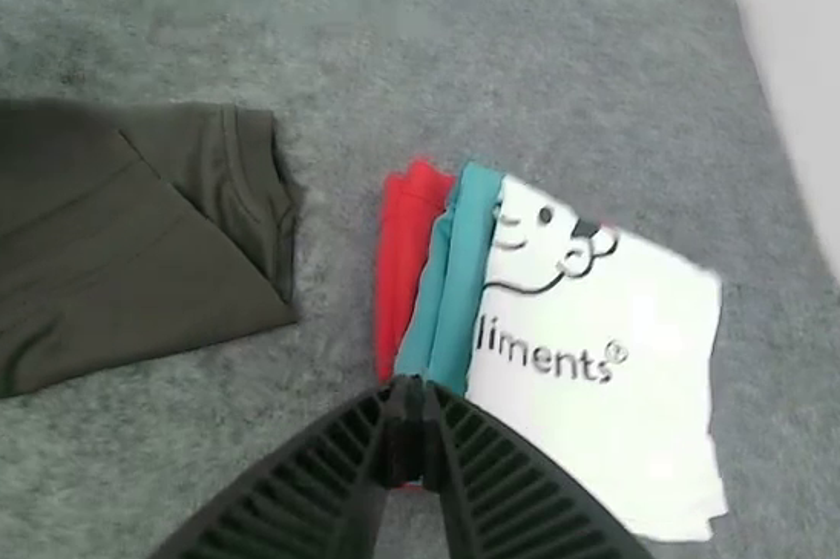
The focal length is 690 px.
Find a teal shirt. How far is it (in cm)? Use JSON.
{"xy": [437, 349], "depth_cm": 33.7}
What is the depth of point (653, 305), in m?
0.39
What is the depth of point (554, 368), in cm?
34.8
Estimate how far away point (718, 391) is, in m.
0.44
